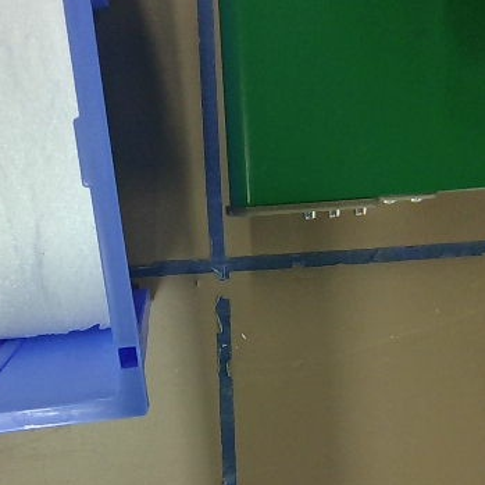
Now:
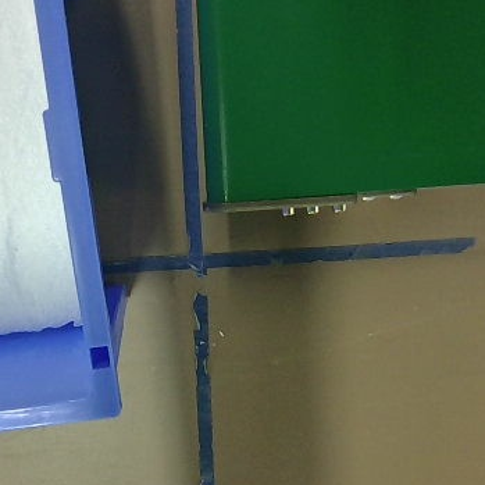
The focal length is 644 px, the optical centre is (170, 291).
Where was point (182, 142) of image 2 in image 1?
[205, 148]
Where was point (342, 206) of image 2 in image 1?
[363, 209]
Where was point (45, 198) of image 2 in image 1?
[71, 203]
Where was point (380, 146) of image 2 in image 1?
[400, 150]
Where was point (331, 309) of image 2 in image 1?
[352, 311]
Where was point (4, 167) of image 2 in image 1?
[32, 174]
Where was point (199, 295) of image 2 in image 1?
[221, 298]
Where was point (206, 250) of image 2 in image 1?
[228, 254]
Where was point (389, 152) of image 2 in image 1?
[410, 156]
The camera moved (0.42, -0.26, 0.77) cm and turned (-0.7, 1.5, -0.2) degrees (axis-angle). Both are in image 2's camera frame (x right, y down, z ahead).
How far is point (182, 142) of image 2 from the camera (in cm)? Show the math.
Match in image 1: (205, 148)
Lens distortion: small
Corrected for the turn = (205, 148) rotated by (0.7, -1.5, 0.2) degrees = (189, 140)
Disparity in x = 189 − 182 = 7 px, too small to triangulate
Estimated depth ≈ 40.6 cm
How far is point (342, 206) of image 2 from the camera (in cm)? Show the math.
Match in image 1: (363, 209)
Lens distortion: small
Corrected for the turn = (363, 209) rotated by (0.7, -1.5, 0.2) degrees = (345, 202)
Disparity in y = 202 − 206 = -4 px, too small to triangulate
Estimated depth ≈ 34.6 cm
